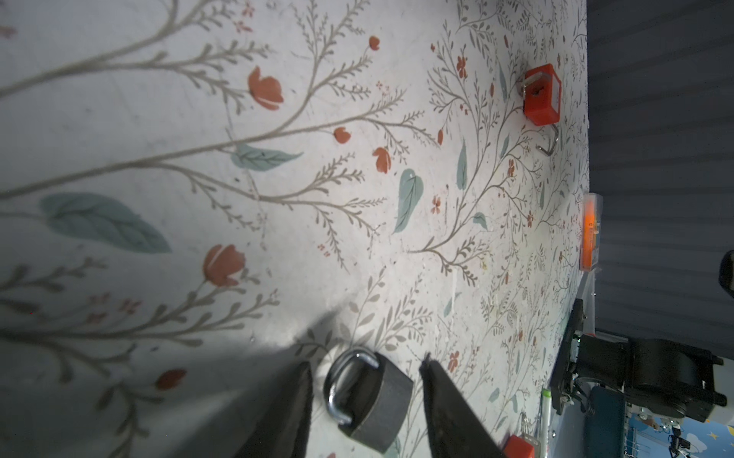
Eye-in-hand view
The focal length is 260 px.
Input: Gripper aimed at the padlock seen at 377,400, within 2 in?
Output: Yes.
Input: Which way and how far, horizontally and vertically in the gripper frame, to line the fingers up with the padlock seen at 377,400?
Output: 0.2 in to the right / 0.8 in down.
